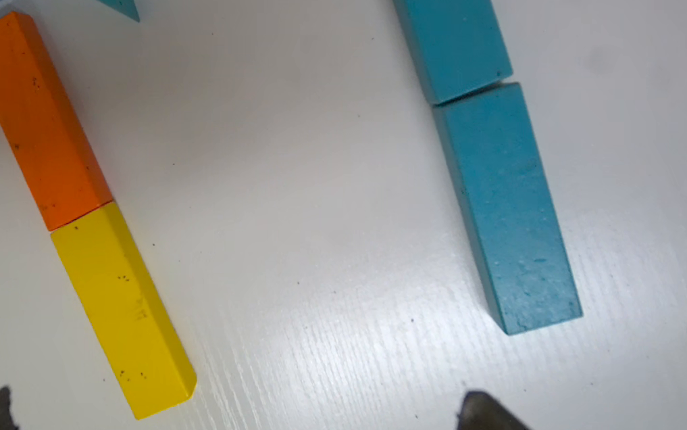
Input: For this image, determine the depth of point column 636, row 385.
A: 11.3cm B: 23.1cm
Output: B
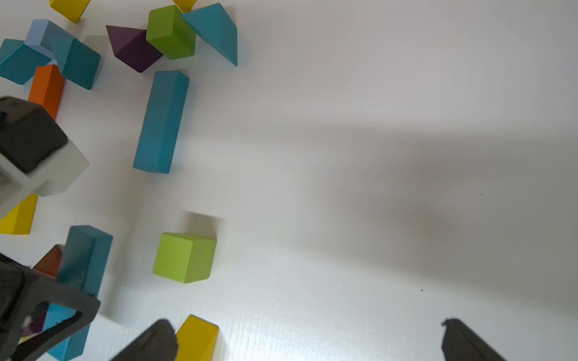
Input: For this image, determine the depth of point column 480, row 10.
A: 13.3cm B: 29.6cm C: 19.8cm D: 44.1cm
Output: C
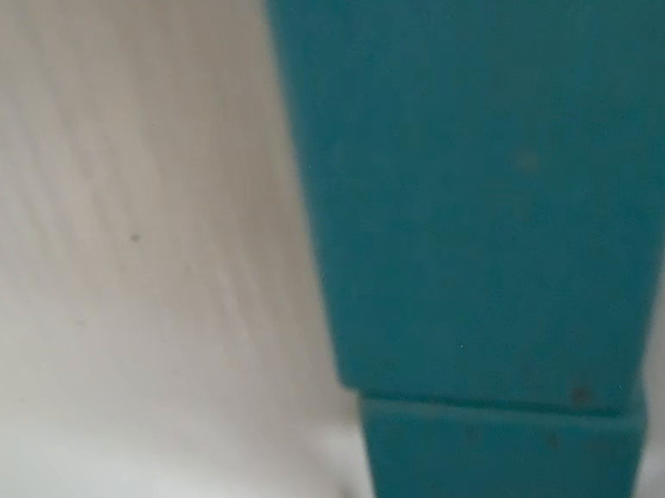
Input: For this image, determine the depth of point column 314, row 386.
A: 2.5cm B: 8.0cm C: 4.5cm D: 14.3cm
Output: B
